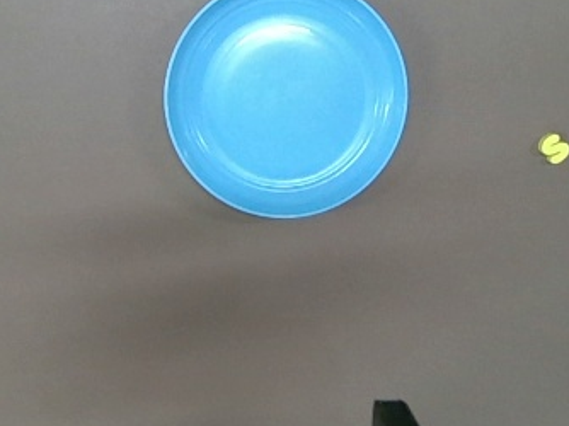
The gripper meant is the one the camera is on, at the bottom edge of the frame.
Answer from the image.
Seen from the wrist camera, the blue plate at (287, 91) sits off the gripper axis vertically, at 90mm up.
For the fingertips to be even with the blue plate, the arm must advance 399mm.
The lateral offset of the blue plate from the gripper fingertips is 64mm to the right.
